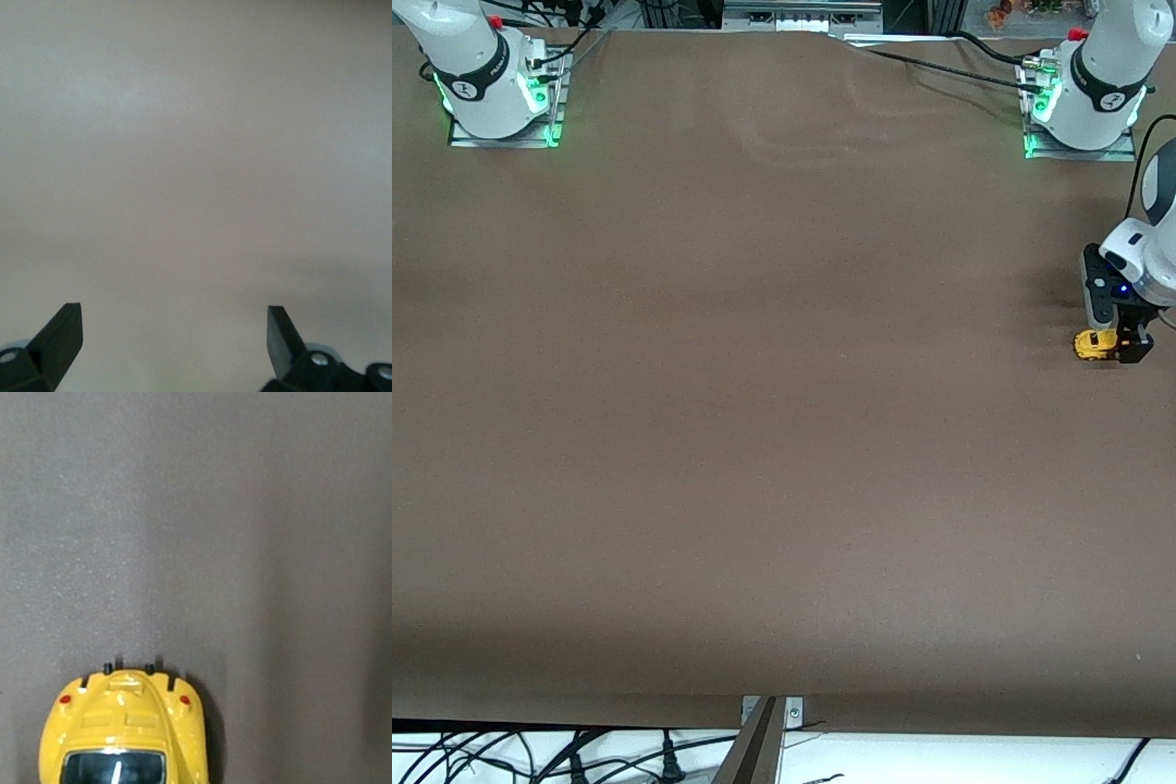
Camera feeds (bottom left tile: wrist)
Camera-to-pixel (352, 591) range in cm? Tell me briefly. I'd estimate 16.2 centimetres.
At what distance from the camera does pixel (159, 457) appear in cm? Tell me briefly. Pixel (159, 457) sits about 16.4 centimetres away.
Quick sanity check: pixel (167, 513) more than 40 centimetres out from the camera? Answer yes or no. no
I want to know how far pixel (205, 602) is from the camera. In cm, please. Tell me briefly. Its depth is about 16.5 centimetres.
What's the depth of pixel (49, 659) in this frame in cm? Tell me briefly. Looks like 16.8 centimetres.
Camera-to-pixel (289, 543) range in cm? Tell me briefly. I'd say 16.2 centimetres.
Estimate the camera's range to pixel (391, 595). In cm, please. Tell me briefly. Pixel (391, 595) sits about 16.1 centimetres away.
